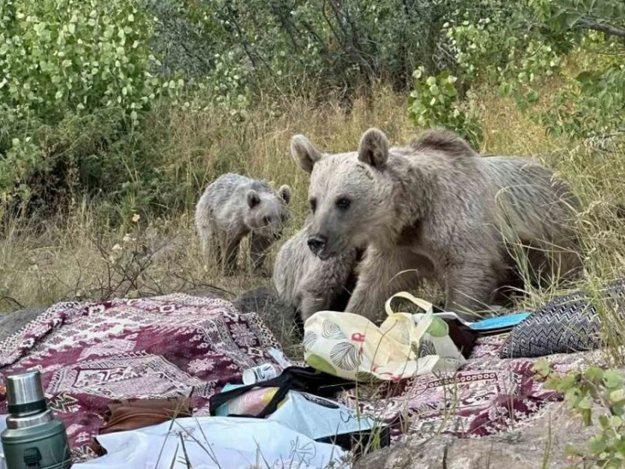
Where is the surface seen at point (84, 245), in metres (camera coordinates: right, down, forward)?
(-1.65, 0.08, 8.51)

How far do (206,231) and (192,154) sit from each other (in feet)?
7.33

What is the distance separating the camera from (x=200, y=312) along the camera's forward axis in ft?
17.8

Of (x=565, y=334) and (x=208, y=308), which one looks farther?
(x=208, y=308)

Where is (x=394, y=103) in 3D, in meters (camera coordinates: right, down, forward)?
(0.80, -1.27, 11.33)

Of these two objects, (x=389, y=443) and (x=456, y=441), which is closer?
(x=456, y=441)

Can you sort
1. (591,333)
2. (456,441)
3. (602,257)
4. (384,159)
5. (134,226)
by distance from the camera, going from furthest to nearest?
(134,226) > (384,159) > (602,257) > (591,333) > (456,441)

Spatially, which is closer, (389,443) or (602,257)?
(389,443)

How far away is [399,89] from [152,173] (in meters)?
3.20

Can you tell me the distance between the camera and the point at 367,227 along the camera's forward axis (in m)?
5.89

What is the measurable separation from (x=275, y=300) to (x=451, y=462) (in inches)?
145

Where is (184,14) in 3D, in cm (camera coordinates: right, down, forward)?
(-145, -250, 1335)

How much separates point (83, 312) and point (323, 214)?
1.27 m

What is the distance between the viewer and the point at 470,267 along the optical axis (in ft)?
18.9

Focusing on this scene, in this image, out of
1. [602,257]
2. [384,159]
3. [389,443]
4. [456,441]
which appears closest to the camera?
[456,441]

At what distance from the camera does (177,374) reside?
4.80 m

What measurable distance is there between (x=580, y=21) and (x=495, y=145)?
3460 millimetres

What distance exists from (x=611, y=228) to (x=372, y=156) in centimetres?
137

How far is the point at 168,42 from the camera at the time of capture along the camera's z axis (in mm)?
13182

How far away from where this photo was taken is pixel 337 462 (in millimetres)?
3086

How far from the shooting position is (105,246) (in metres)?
8.59

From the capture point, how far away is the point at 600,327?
4162 millimetres

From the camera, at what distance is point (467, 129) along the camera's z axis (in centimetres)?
828
